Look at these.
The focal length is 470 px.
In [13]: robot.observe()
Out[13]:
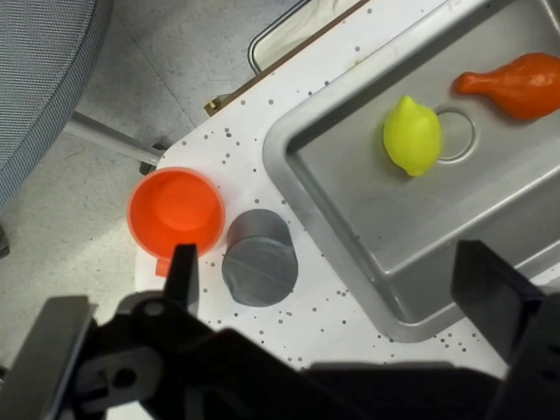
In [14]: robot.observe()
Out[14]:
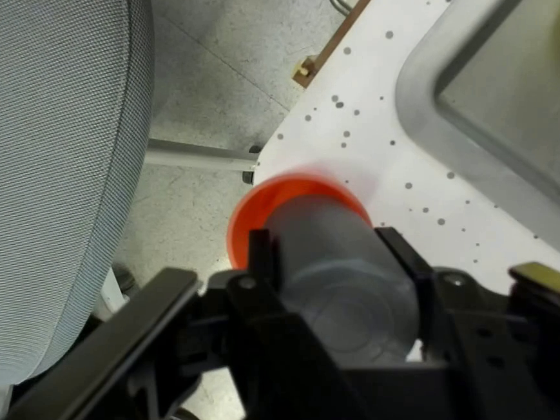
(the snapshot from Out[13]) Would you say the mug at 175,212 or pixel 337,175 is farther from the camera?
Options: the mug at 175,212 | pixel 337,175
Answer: pixel 337,175
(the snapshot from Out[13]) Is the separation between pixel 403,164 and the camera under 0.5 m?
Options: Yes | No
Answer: Yes
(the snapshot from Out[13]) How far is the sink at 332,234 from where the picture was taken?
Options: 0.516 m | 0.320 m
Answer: 0.320 m
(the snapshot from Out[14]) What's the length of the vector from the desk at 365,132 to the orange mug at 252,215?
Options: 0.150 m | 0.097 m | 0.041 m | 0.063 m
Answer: 0.063 m
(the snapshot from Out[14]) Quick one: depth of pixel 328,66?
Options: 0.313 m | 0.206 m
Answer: 0.206 m
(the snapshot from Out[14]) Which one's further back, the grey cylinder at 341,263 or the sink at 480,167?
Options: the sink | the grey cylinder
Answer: the sink
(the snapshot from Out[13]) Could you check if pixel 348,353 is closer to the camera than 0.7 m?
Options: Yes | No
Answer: Yes
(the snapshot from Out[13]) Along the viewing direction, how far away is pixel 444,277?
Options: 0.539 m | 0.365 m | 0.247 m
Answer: 0.365 m
